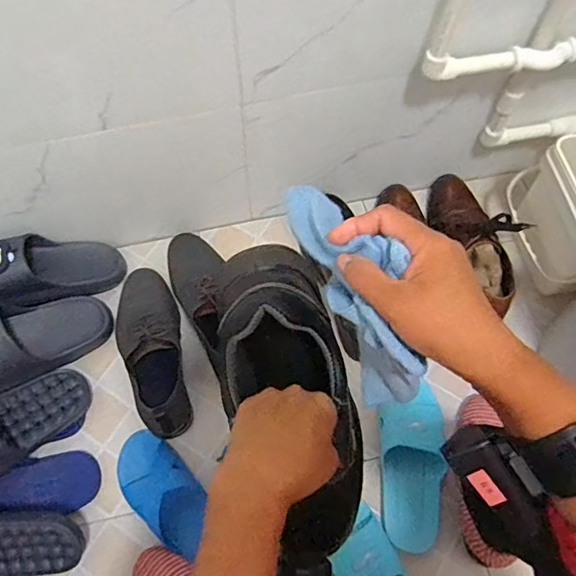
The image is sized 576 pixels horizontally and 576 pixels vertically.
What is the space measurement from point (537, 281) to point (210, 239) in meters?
0.557

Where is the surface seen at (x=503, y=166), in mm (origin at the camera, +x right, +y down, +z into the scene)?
(383, -217, 965)

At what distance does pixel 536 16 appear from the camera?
0.676m

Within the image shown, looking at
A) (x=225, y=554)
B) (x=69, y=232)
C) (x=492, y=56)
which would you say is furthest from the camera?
(x=69, y=232)

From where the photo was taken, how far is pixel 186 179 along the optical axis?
0.863 metres

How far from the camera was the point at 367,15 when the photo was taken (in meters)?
0.713

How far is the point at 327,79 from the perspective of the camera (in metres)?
0.786

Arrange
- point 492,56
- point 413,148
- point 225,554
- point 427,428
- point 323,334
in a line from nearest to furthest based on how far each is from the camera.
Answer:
point 225,554
point 323,334
point 492,56
point 427,428
point 413,148

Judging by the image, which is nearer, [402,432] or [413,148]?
[402,432]

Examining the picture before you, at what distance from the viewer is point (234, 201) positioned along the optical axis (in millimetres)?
889

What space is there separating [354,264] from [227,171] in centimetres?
55.6

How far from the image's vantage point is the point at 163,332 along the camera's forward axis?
75.2 cm

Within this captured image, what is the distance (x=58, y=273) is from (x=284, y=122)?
16.74 inches

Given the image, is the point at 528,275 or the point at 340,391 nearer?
the point at 340,391

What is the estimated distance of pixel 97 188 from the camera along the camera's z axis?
2.747 ft

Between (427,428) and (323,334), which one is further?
(427,428)

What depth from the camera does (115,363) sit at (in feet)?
2.737

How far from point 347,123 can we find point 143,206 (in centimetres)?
35.9

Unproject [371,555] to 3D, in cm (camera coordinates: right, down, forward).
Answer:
(11.0, 35.6, 70.0)

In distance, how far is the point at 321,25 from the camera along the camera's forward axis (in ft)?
2.078

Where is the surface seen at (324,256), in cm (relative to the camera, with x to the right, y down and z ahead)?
(2.6, -2.2, 37.8)

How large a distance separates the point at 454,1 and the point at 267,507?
579mm

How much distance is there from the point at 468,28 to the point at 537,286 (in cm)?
44.5
